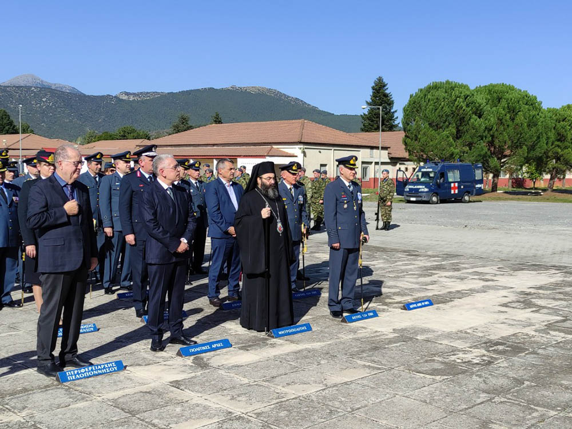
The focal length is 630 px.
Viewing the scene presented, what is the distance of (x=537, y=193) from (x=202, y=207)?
49.0 metres

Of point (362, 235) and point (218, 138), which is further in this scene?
point (218, 138)

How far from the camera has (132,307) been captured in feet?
28.7

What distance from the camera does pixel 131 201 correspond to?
8.53m

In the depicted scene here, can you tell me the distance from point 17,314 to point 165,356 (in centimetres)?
297

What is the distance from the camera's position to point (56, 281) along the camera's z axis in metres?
5.73

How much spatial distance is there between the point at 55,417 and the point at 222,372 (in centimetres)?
159

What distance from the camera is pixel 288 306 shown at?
7492 mm

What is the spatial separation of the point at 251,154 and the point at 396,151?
24534mm

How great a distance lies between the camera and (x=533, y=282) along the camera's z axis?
10.9 metres

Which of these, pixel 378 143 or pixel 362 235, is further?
pixel 378 143

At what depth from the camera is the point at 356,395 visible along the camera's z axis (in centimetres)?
521

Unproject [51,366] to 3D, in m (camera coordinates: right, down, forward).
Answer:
(-2.12, 1.37, 5.73)

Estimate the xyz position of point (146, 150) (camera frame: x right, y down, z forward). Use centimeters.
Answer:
(-186, -85, 848)

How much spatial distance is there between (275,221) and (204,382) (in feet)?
7.99

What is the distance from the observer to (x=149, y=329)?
264 inches

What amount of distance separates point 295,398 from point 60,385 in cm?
206

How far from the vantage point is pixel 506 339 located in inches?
281

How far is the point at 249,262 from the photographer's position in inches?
289

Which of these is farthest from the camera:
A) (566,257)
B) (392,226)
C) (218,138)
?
(218,138)

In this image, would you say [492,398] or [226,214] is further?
[226,214]

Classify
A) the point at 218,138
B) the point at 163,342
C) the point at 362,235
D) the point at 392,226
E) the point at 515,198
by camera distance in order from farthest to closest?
1. the point at 218,138
2. the point at 515,198
3. the point at 392,226
4. the point at 362,235
5. the point at 163,342

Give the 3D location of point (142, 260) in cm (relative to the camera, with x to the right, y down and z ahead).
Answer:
(-188, 60, 830)
